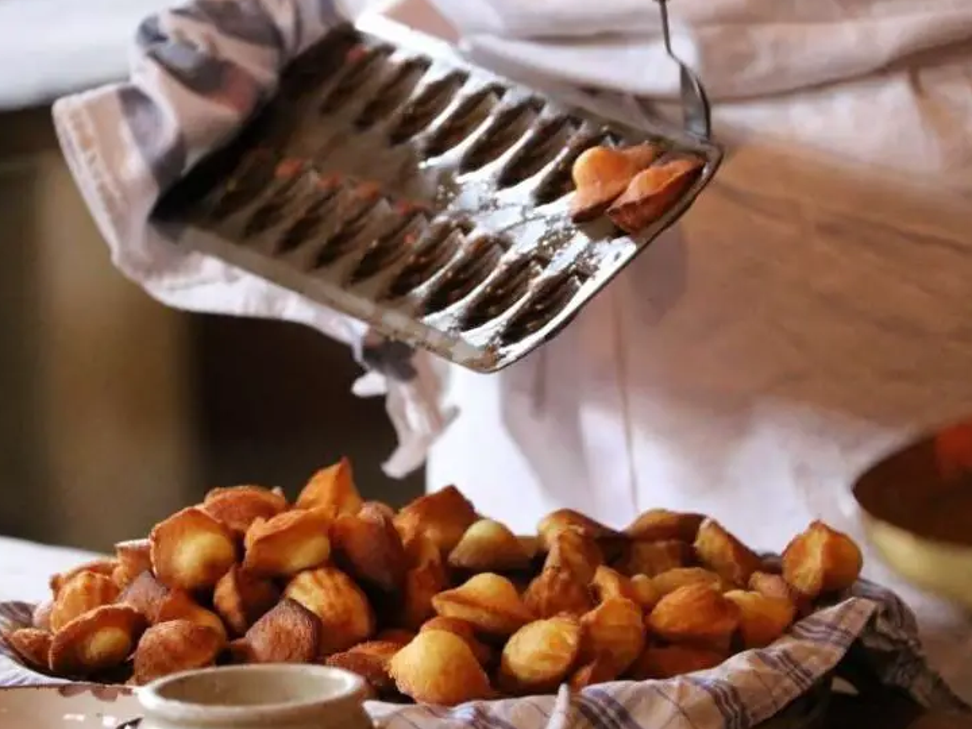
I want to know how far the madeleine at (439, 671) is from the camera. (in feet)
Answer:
I'd estimate 4.3 ft.
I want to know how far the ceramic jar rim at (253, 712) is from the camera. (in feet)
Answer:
I'd estimate 3.5 ft.
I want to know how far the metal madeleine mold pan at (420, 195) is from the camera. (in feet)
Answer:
I'd estimate 5.6 ft.
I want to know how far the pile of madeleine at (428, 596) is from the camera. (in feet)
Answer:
I'd estimate 4.7 ft.
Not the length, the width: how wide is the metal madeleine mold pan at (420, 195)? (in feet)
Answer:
0.7 ft wide.
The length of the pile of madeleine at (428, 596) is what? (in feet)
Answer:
About 1.6 ft, I think.
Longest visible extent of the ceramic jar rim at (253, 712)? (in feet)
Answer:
Looks like 0.3 ft.
